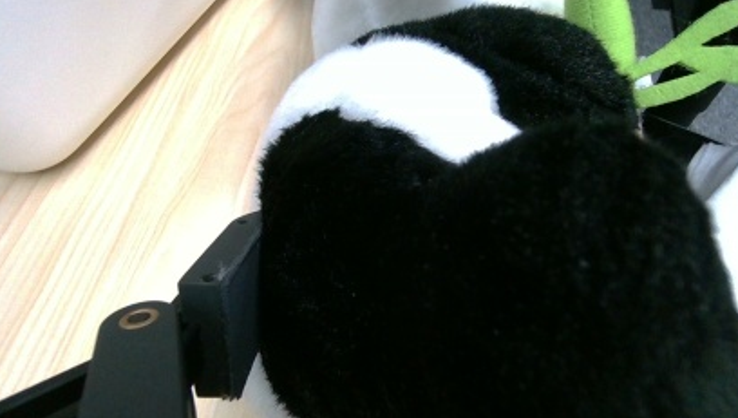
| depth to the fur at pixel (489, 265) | 52 millimetres |
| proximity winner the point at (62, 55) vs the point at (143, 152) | the point at (62, 55) |
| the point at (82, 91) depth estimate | 218 millimetres |
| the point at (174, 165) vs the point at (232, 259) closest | the point at (232, 259) |
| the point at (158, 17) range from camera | 242 millimetres |
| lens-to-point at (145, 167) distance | 236 millimetres |
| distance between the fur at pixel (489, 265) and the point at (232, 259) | 57 millimetres |
